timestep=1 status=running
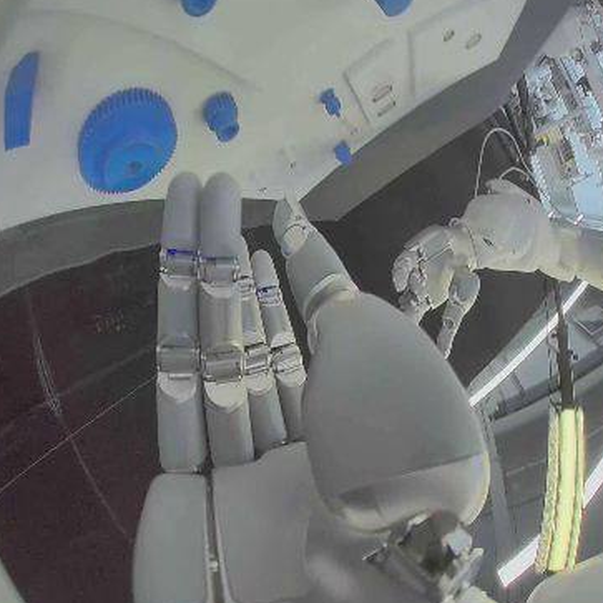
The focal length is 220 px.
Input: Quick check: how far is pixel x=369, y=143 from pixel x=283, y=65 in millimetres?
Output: Approximately 246 millimetres.
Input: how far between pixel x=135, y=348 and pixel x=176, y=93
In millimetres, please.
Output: Straight line: 627 millimetres.
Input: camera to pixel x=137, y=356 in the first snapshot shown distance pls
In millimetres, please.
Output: Estimated at 539 millimetres.
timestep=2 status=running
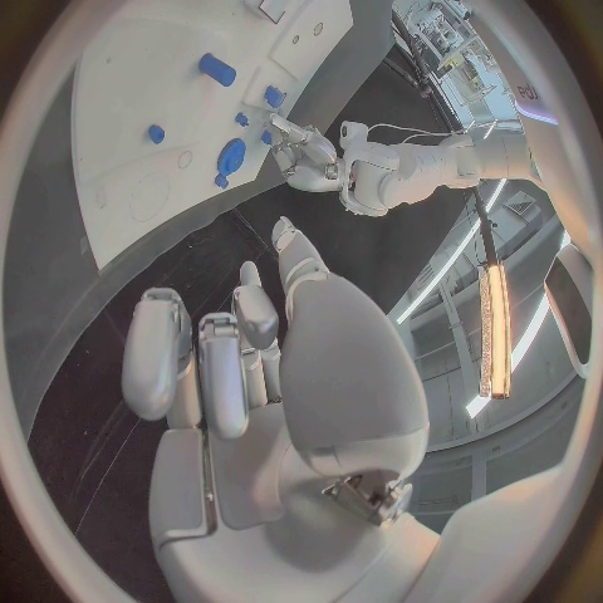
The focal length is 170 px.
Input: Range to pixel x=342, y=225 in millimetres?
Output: It's roughly 1016 millimetres from the lens.
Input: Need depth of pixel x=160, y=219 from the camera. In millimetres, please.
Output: Depth: 200 millimetres.
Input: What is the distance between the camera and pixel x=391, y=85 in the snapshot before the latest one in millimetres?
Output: Close to 181 millimetres.
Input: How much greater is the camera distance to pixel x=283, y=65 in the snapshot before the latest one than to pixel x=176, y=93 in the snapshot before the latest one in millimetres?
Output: Looks like 23 millimetres.
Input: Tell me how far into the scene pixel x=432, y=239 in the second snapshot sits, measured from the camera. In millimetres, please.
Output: Looks like 995 millimetres.
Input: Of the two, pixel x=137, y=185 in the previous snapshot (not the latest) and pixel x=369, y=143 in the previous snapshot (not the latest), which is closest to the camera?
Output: Going with pixel x=137, y=185 in the previous snapshot (not the latest).
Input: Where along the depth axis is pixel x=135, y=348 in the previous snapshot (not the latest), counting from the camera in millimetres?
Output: About 540 millimetres from the camera.
